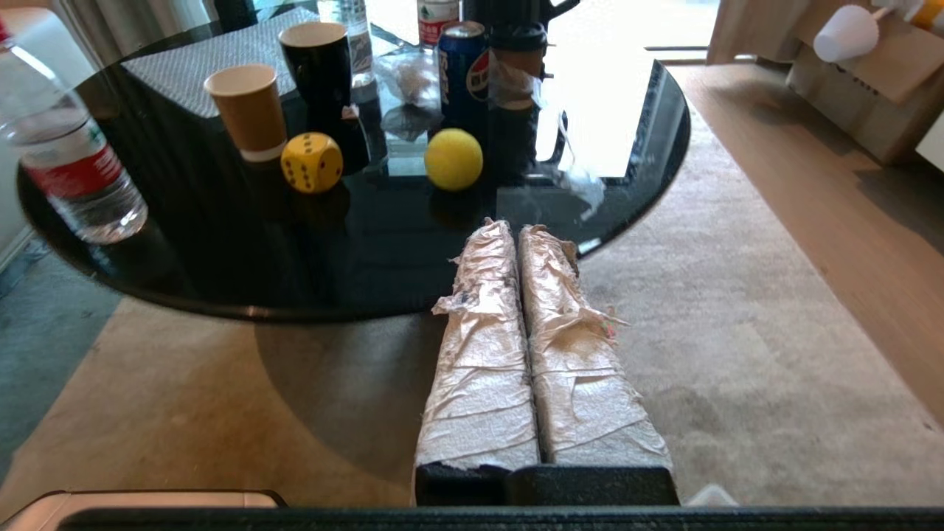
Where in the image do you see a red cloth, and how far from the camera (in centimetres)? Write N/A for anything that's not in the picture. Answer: N/A
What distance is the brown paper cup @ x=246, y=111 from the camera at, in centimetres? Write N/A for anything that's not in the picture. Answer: 55.1
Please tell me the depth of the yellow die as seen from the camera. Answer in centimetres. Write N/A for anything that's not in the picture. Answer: 52.2
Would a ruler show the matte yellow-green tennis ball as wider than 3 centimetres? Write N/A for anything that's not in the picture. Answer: Yes
